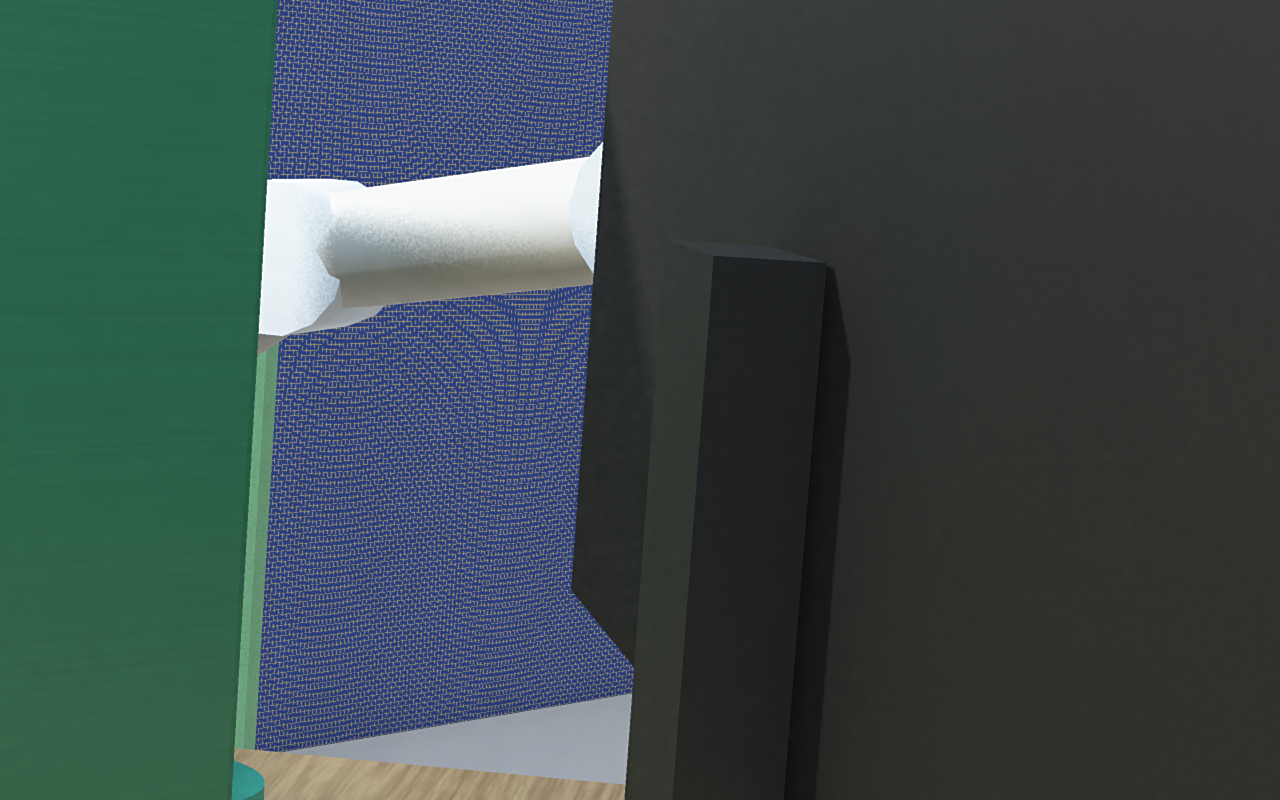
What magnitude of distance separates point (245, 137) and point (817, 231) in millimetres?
379

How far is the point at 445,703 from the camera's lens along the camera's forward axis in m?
4.923

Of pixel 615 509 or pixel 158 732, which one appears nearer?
pixel 615 509

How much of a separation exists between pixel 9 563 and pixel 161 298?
0.102 metres

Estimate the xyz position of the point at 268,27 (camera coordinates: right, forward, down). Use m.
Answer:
(-0.127, 0.941, -0.128)

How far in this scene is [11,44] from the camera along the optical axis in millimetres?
875

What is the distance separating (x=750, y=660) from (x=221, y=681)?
0.403 meters

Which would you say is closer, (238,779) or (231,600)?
(231,600)

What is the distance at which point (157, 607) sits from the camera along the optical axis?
941 mm

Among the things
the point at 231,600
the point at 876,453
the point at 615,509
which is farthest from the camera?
the point at 231,600

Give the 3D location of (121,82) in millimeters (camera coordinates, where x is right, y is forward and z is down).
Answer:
(-171, 904, -105)

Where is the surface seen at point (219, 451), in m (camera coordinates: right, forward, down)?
(-0.145, 0.950, 0.018)

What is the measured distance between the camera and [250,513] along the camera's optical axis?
3.391m

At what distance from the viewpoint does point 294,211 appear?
1.301 meters

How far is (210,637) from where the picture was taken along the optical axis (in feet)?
3.141

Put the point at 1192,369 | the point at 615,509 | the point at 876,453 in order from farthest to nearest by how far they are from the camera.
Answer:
1. the point at 615,509
2. the point at 876,453
3. the point at 1192,369

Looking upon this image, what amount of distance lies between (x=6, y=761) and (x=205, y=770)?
80mm

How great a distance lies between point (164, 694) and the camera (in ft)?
3.108

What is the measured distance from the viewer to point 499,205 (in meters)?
1.228

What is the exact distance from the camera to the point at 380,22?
4600 mm

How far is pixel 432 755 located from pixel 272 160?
1053mm

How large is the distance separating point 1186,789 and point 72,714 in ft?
1.978
